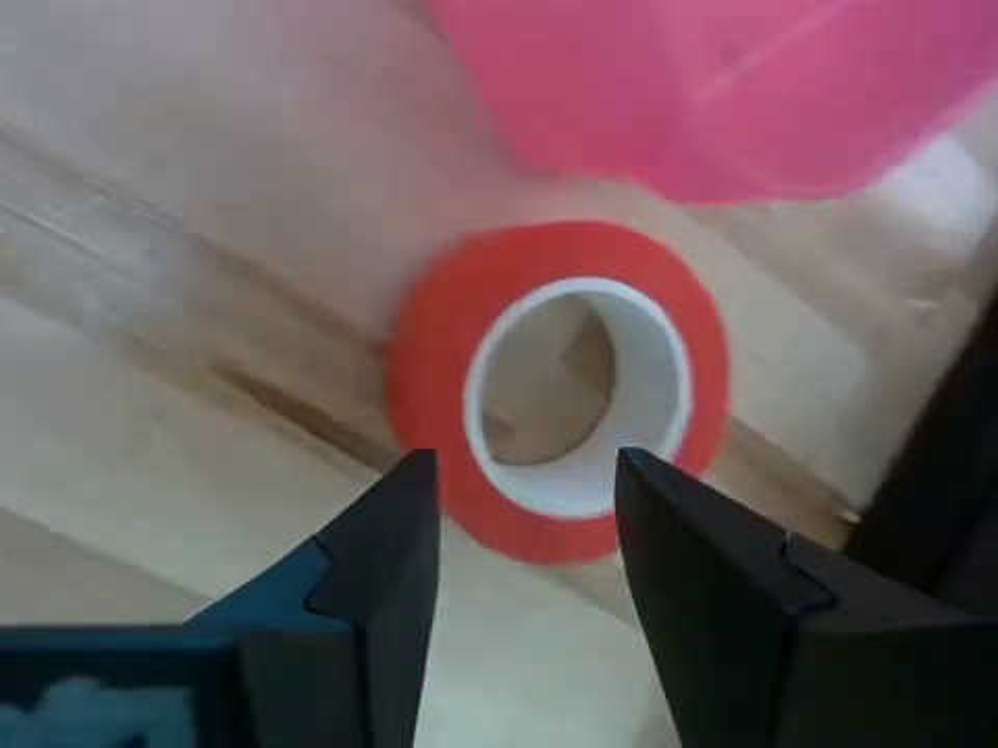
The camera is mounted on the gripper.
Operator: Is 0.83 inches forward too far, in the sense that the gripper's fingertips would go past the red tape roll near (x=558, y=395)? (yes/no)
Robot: no
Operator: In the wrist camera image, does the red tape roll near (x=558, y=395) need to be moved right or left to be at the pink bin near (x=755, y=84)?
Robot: right
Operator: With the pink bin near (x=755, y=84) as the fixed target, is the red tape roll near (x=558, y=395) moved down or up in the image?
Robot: up
